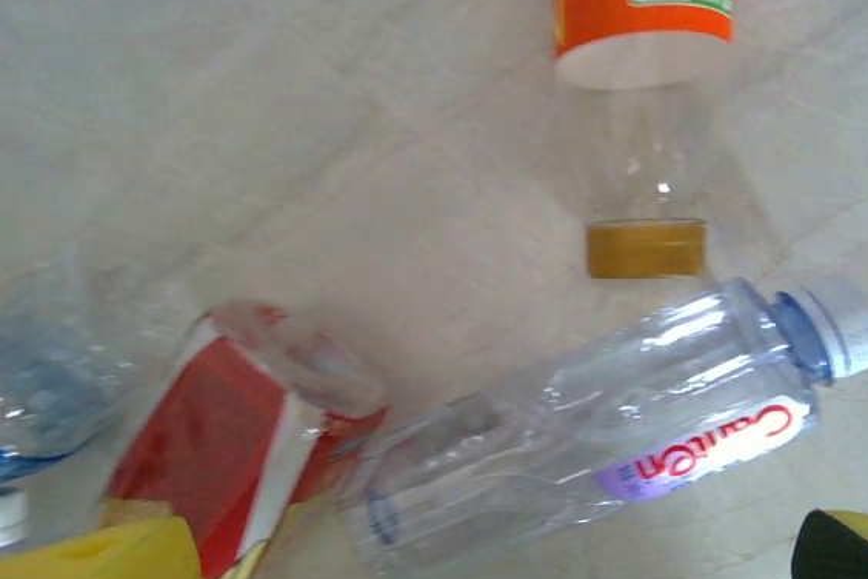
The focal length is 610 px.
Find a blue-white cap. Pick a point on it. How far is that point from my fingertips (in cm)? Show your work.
Where the fingertips would meet: pixel (494, 545), depth ~ 9.3 cm
Blue-white cap: pixel (845, 328), depth ~ 17.9 cm
Forward = object depth - fingertip depth = 17.9 - 9.3 = 8.6 cm
Right of the fingertips ~ 10.6 cm
Down from the fingertips ~ -3.2 cm
Straight-line distance = sqrt(forward**2 + right**2 + down**2) = sqrt(8.6**2 + 10.6**2 + (-3.2)**2) = 14.0 cm
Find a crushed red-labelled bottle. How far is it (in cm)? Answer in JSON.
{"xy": [231, 439], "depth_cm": 19.4}
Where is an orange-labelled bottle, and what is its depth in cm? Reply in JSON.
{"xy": [647, 39], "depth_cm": 18.1}
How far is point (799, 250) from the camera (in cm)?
22.2
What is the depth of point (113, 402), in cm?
23.2
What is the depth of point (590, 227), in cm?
20.4
